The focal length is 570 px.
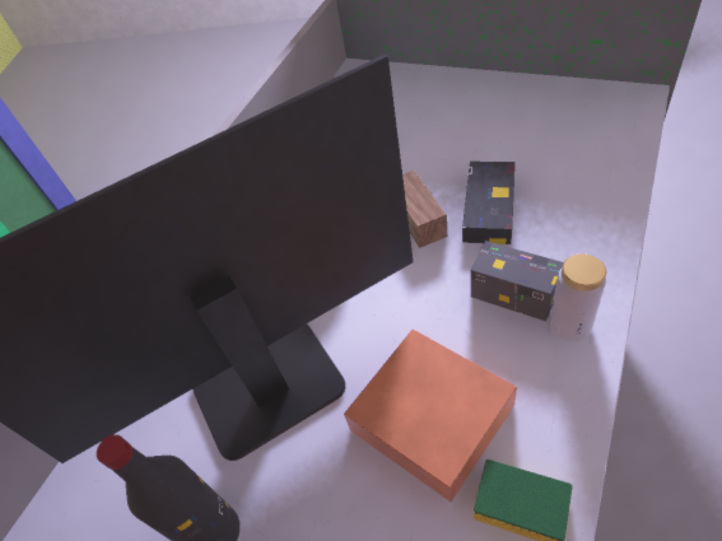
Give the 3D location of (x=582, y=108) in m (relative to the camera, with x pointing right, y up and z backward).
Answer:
(0.478, 0.349, -1.246)

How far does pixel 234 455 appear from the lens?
854mm

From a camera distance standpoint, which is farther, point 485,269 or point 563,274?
point 485,269

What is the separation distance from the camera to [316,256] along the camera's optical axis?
0.782 meters

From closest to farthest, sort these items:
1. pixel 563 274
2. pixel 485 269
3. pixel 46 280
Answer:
pixel 46 280 < pixel 563 274 < pixel 485 269

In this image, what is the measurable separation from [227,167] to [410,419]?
0.424 meters

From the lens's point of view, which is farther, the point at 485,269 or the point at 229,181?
the point at 485,269

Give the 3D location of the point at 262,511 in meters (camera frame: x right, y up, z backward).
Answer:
(-0.138, -0.340, -0.806)

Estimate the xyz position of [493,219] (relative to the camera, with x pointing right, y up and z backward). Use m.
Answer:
(0.237, 0.091, -1.029)

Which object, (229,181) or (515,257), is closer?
(229,181)

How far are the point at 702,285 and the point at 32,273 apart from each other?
6.713 ft

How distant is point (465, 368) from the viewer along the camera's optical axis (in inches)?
32.78

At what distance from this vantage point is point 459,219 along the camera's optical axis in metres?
1.098

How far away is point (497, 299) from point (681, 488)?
106.2 cm

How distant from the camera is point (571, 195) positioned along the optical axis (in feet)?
3.590

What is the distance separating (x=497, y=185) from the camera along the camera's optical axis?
1.082 metres

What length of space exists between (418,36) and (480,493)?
1.073 meters

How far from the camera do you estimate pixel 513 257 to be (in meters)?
0.927

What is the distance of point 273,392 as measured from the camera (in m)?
0.889

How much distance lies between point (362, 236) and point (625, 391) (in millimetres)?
1336

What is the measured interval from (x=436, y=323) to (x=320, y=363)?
20.3cm

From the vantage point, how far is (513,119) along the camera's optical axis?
1.260m

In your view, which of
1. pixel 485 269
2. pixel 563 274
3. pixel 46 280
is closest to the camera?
pixel 46 280
